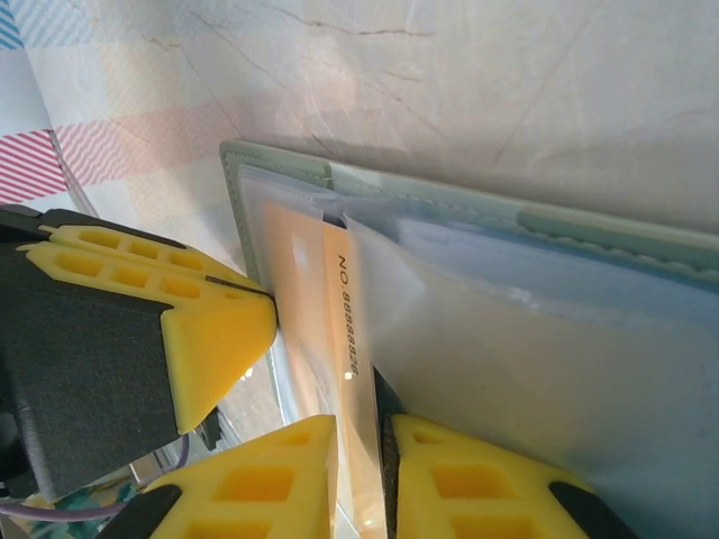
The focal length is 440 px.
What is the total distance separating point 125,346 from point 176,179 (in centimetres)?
10.8

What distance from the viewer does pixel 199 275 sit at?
12.6 cm

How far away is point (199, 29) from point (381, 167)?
0.077 m

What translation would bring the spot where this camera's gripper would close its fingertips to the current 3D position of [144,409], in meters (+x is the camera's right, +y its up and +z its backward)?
(-0.052, 0.002, -0.014)

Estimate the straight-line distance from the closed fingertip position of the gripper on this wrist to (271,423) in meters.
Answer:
0.134

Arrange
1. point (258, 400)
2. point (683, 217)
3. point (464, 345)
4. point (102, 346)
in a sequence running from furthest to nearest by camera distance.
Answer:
point (258, 400)
point (102, 346)
point (464, 345)
point (683, 217)

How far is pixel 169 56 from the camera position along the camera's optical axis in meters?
0.146

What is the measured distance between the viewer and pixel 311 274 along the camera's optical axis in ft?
0.335

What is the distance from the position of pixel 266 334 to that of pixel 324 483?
72mm

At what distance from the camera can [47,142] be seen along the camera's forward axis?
1.682 feet

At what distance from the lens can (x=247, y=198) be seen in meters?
0.128

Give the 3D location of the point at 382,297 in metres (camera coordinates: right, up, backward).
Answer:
(0.005, -0.005, -0.081)

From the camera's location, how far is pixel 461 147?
0.225ft

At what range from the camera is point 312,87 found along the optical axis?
3.62 inches

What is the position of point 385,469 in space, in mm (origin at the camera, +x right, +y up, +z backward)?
(6, -40, -89)

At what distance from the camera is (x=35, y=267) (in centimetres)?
9.6

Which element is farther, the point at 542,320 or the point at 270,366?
the point at 270,366

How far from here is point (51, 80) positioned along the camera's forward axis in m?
0.354

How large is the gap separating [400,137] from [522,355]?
0.137 feet

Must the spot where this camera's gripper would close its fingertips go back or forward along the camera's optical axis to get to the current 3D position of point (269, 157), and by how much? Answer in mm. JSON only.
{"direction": "forward", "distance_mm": 20}

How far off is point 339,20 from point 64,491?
0.404ft

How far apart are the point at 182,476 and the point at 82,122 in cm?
32.7

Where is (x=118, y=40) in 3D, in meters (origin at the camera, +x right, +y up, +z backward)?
(-0.098, 0.096, -0.182)

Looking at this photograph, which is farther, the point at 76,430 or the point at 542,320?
the point at 76,430

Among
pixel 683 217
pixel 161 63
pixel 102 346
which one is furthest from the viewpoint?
pixel 161 63

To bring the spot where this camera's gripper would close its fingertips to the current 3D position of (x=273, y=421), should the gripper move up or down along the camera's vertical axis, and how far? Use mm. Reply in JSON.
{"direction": "down", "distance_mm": 36}
